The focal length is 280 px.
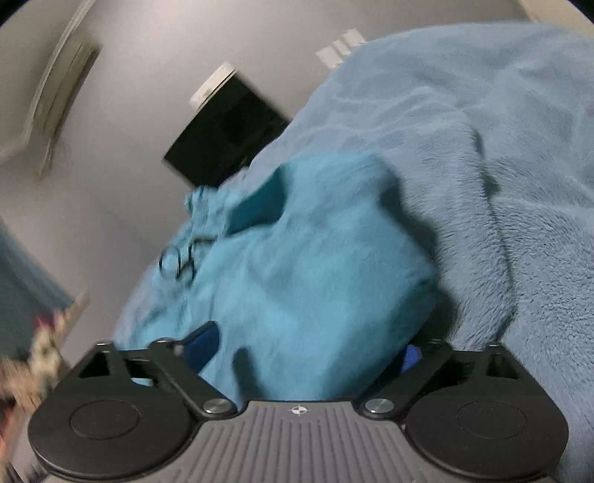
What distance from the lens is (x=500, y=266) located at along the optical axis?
0.104 meters

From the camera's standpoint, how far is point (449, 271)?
0.128m

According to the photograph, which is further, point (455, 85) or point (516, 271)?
point (455, 85)

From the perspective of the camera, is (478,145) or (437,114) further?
(437,114)

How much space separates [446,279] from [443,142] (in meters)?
0.122

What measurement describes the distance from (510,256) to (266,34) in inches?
78.96

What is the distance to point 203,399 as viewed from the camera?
59 mm

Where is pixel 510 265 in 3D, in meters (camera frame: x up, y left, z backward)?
(-0.003, -0.094, -0.101)

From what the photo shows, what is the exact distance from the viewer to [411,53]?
1.058 ft

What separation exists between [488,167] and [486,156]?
0.012m

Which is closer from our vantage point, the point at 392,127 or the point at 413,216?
the point at 413,216

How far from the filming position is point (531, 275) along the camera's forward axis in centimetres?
8.9

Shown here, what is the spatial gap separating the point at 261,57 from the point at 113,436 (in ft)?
6.678

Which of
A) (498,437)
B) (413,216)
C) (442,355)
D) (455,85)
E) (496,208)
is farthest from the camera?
(455,85)

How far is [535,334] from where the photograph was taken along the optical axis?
0.077 m

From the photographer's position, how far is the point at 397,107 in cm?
30.2

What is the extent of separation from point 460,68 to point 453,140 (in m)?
0.174

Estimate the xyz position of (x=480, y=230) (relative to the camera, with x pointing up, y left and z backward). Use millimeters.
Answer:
(15, -92, -123)

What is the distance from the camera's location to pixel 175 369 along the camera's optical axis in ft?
0.237

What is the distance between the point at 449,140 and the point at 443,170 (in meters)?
0.036

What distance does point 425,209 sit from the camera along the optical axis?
0.165 metres

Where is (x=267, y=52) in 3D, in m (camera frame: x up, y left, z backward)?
(1.383, 0.241, -1.479)

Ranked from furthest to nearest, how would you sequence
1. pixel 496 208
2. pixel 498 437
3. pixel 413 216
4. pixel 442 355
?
pixel 413 216, pixel 496 208, pixel 442 355, pixel 498 437
